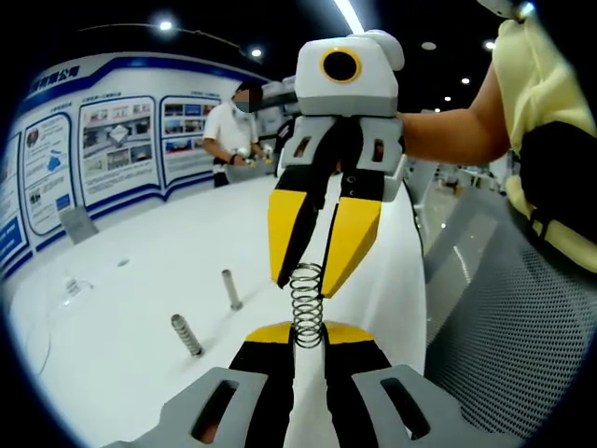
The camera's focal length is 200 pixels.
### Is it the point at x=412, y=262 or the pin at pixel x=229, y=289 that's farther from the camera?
That's the point at x=412, y=262.

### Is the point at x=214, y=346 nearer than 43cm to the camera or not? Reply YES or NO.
YES

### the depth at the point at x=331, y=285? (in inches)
About 3in.

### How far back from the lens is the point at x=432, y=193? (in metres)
Roughly 3.84m from the viewpoint.

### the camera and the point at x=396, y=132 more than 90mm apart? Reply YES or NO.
YES

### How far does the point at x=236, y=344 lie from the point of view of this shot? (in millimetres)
Roughly 184mm from the viewpoint.

